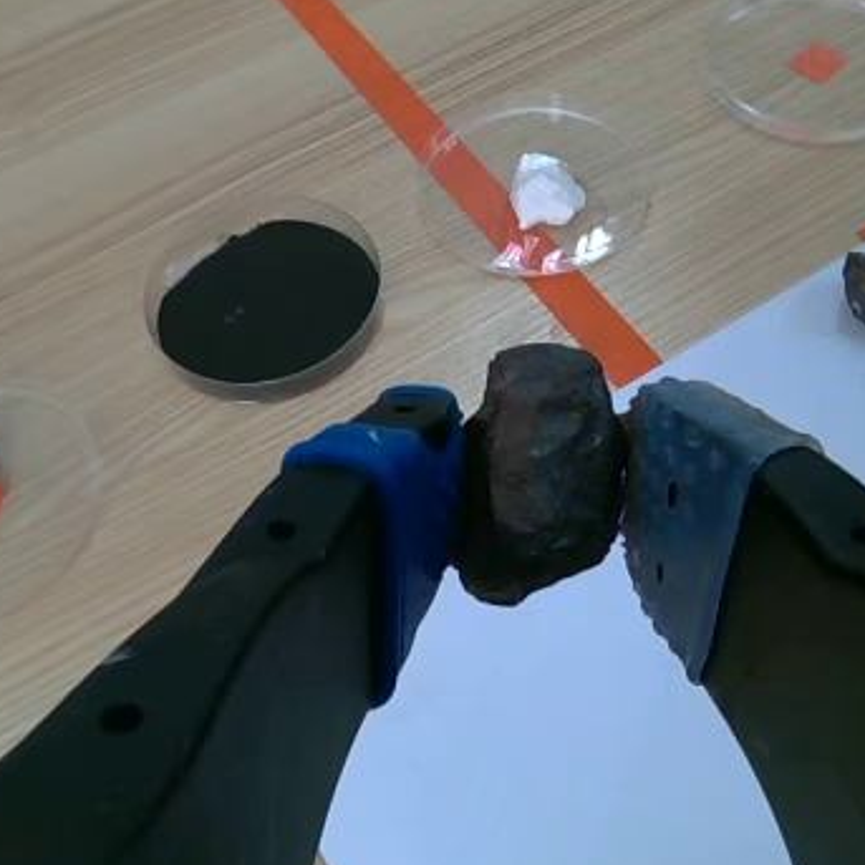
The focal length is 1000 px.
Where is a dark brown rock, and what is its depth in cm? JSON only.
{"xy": [543, 487], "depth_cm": 13.6}
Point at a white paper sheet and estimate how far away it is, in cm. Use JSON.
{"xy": [556, 835], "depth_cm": 27.2}
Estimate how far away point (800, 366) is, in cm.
34.5
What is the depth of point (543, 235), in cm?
38.2
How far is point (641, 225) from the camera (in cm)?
38.3
